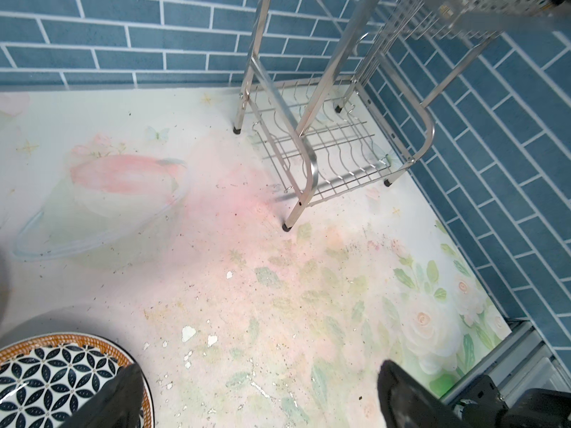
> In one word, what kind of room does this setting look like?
Kitchen
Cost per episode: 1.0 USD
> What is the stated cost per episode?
The stated cost per episode is 1.0 USD.
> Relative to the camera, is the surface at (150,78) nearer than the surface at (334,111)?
yes
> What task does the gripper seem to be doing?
Possibly putting a plate in a rack
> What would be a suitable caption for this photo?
A patterned plate and a metal wire rack sit on a faded floral surface beside blue tiled walls.
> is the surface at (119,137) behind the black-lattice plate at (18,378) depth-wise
yes
